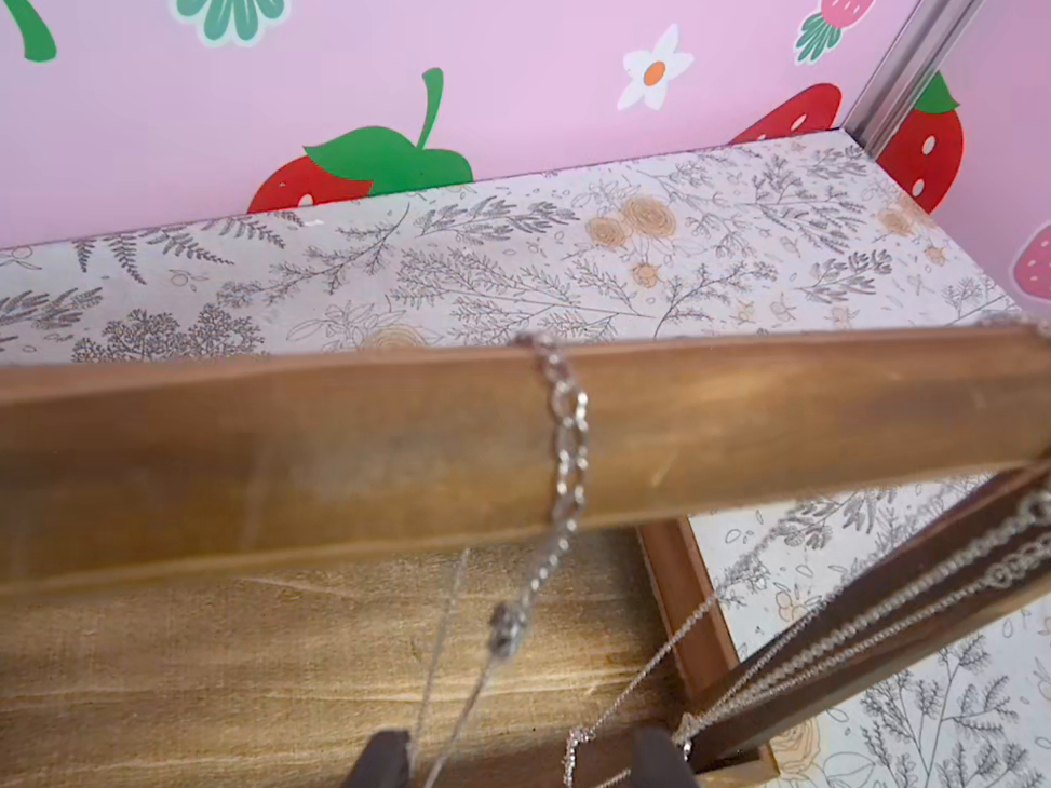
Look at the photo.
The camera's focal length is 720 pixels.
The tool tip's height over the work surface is 7 inches.
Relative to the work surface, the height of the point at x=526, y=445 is 9 inches.
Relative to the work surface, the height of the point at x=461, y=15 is 3 inches.
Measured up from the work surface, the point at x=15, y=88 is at 2 inches.
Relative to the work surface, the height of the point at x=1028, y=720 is 0 inches.
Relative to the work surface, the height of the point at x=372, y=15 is 3 inches.
